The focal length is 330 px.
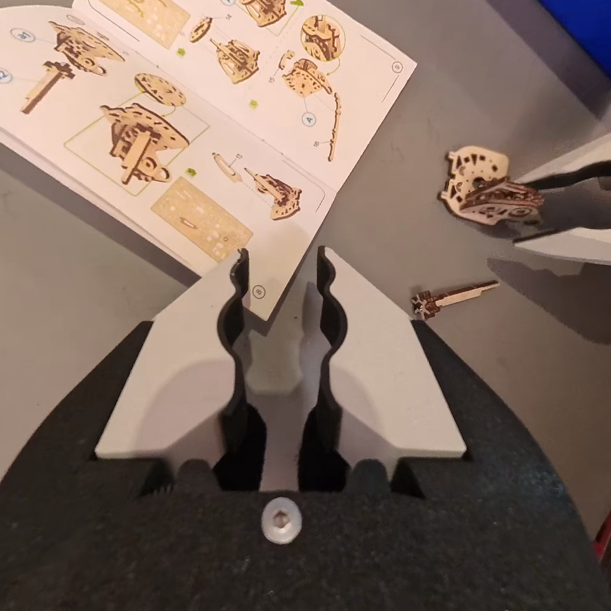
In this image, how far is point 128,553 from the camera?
1.84 inches

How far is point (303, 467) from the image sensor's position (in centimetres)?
19.5

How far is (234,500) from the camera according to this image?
0.053 m

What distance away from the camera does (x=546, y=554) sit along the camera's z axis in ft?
0.177

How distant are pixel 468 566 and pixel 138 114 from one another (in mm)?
177

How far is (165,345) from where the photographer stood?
8.5 cm

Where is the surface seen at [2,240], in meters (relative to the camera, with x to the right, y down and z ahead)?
(-0.148, -0.032, 0.153)

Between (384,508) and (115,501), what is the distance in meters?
0.043

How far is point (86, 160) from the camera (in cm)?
12.1

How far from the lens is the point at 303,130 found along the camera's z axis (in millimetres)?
182

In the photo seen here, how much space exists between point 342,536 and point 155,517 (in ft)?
0.091

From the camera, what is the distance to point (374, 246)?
0.199 meters

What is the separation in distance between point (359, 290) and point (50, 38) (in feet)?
0.547

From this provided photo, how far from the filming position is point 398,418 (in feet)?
0.235

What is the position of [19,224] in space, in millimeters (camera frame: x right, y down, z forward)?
(-141, -40, 155)

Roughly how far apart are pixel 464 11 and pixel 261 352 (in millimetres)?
243

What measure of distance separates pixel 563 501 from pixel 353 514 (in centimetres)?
3.6

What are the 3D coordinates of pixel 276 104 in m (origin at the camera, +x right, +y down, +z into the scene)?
(-0.016, -0.111, 0.178)
